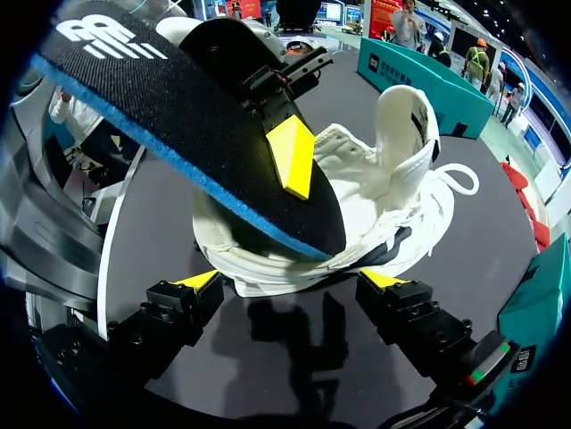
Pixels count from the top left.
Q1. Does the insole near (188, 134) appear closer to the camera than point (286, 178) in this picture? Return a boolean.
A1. True

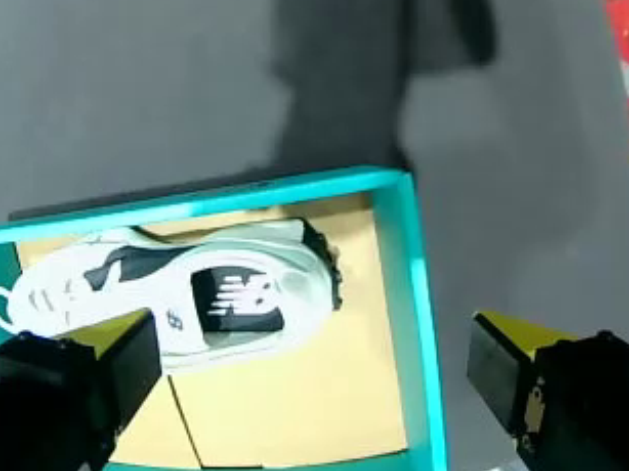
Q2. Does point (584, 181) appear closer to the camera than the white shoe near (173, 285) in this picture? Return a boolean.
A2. False

